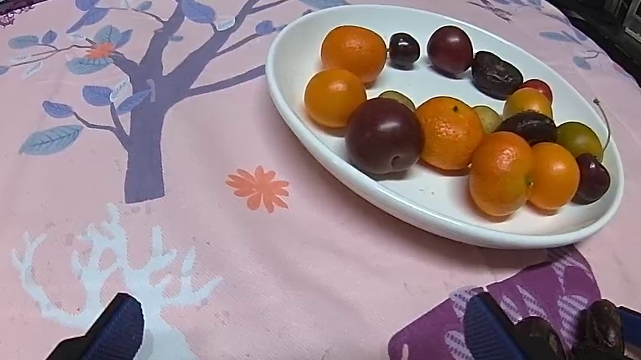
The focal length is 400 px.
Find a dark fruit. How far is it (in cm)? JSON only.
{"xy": [384, 132], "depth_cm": 18.9}
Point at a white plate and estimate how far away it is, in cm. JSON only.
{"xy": [295, 53], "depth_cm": 26.1}
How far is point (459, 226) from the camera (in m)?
0.159
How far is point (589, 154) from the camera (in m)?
0.195
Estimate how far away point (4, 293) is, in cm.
14.5
